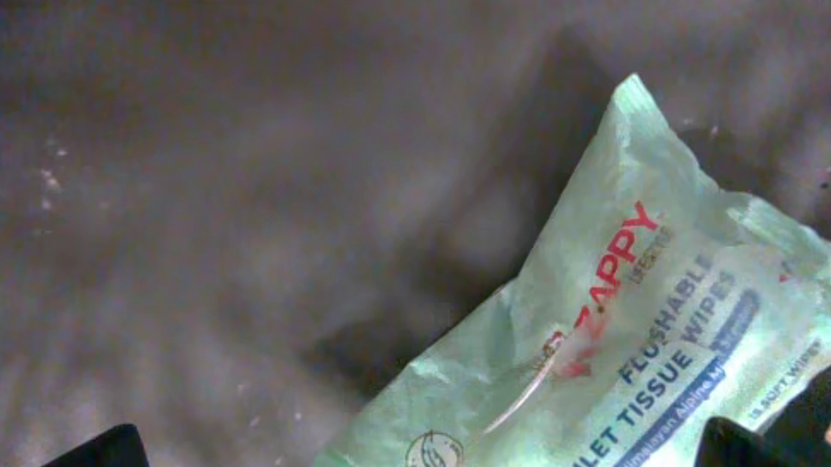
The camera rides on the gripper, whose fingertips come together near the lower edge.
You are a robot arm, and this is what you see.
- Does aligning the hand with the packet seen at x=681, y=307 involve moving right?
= yep
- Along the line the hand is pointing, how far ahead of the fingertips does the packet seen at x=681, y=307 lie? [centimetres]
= 3
